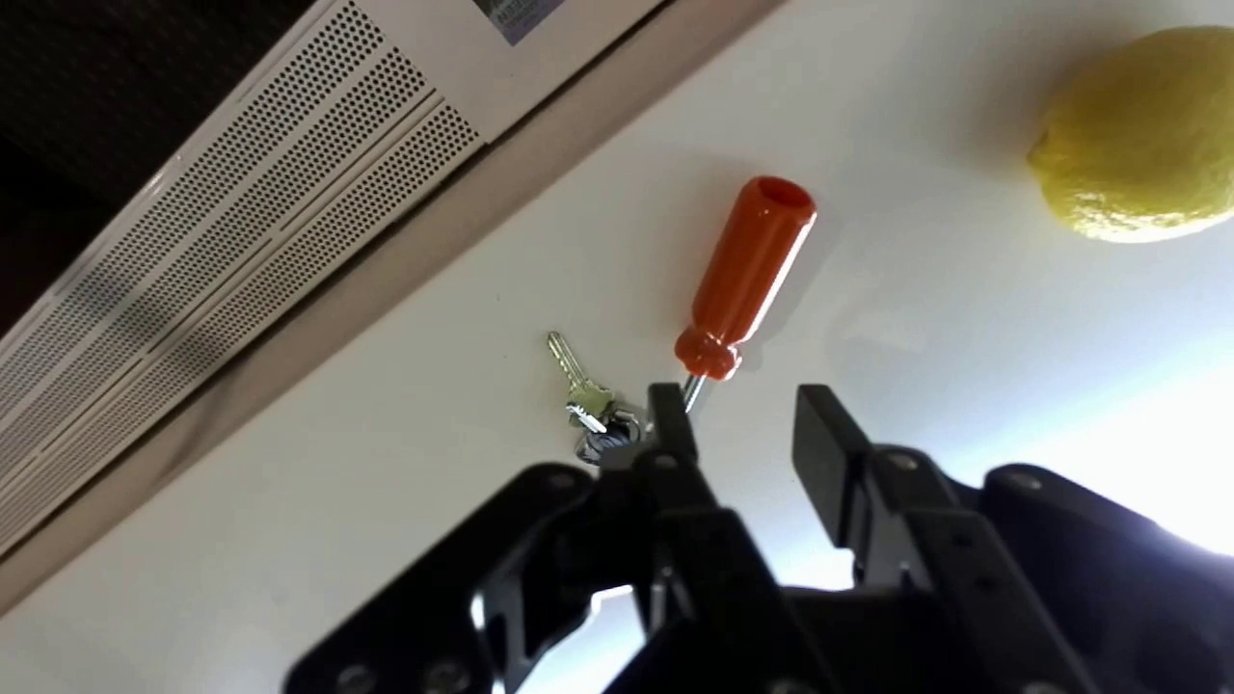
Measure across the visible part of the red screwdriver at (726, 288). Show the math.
Actual size ≈ 3.0 cm
Opposite edges: (702, 276), (767, 309)
Size in pixels = √((767 − 702)² + (309 − 276)²) = 73 px
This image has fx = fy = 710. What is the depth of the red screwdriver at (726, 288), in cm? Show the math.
Distance = focal length × actual size ÷ size in pixels = 710 × 3.0 ÷ 73 = 29.2 cm
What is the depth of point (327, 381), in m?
0.336
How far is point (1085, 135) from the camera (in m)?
0.249
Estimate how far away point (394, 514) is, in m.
0.399
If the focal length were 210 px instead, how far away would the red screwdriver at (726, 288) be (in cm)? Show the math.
Distance = focal length × actual size ÷ size in pixels = 210 × 3.0 ÷ 73 = 8.6 cm
